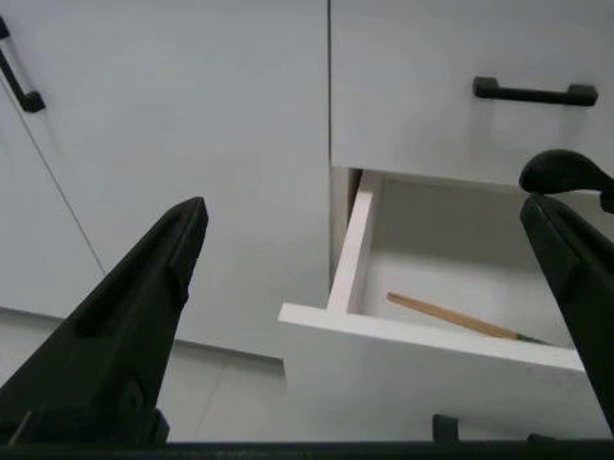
From the look of it, the point at column 257, row 215 is 21.0 inches from the camera.
Comparing how far the point at column 33, row 189 and the point at column 434, row 84 are from the camera, the nearer is the point at column 434, row 84.
Checking the point at column 349, row 229 against the point at column 316, row 263, the one with less depth is the point at column 349, row 229.
